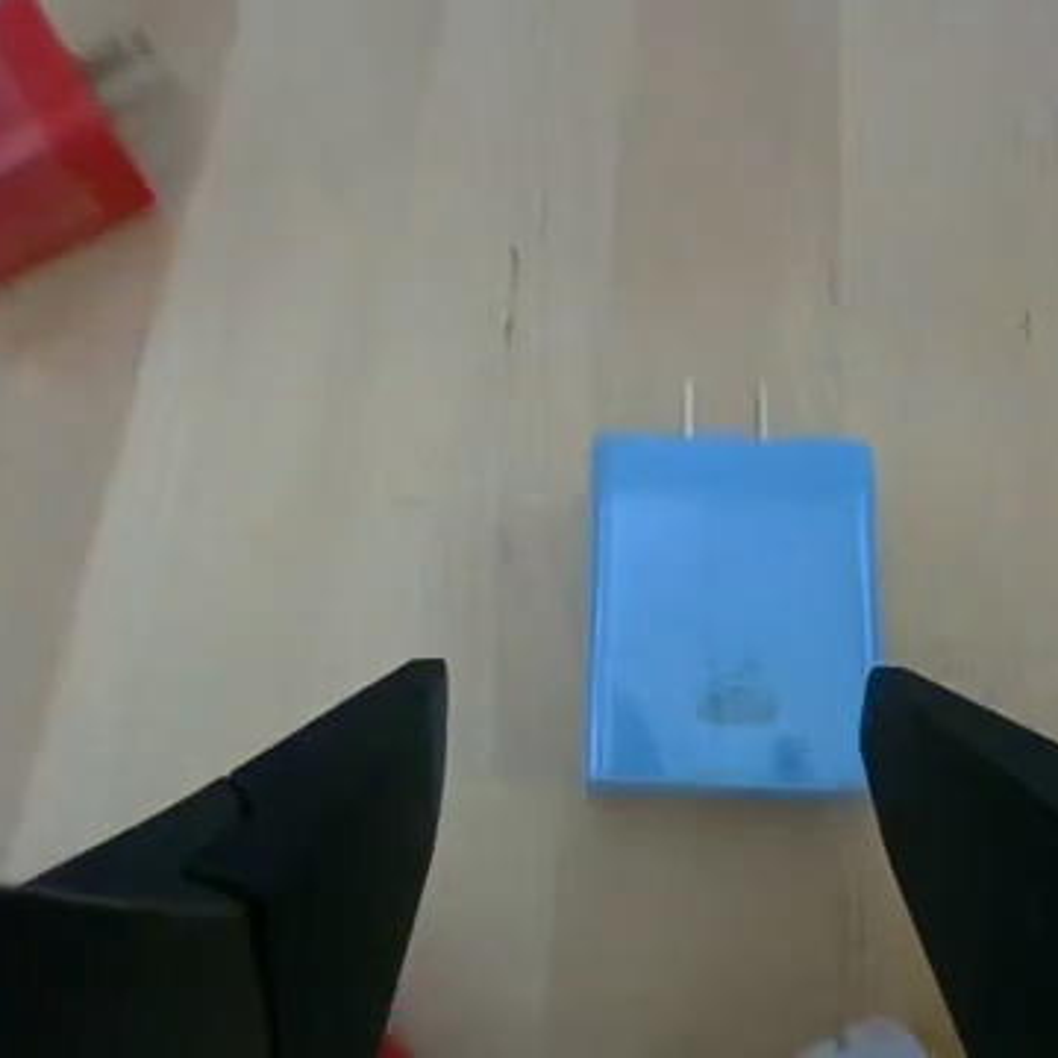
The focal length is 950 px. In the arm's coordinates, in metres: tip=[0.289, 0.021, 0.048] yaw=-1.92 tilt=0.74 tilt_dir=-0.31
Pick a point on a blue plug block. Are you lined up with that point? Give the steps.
Blue plug block: pixel (733, 615)
Spot straight below the gripper: (643, 753)
Gap right in the picture: about 0.014 m
Gap up in the picture: about 0.020 m
Picture right, in the arm's axes = (cos(yaw), sin(yaw)) = (cos(-1.92), sin(-1.92)) = (-0.342, -0.940)
Picture up, in the arm's axes = (-sin(yaw), cos(yaw)) = (0.940, -0.342)
Move = gap right * picture right + gap up * picture up = 0.014 * (-0.342, -0.940) + 0.020 * (0.940, -0.342) = (0.014, -0.020) m
Target = tip + move = (0.289, 0.021) + (0.014, -0.020) = (0.303, 0.001) m
Length of the move = sqrt(0.014^2 + (-0.020)^2) = 0.024 m
Lined up (within 0.02 m)? 0.024 >= 0.02, so no
